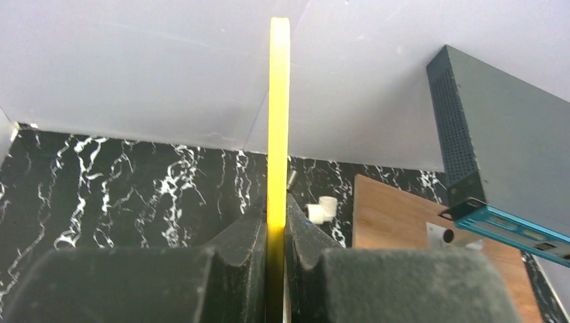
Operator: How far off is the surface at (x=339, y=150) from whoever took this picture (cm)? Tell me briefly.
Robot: Roughly 64 centimeters.
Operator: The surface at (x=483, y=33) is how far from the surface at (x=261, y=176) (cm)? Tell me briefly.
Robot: About 43 centimeters apart.
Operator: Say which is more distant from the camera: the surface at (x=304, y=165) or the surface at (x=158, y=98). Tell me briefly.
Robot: The surface at (x=304, y=165), it's more distant.
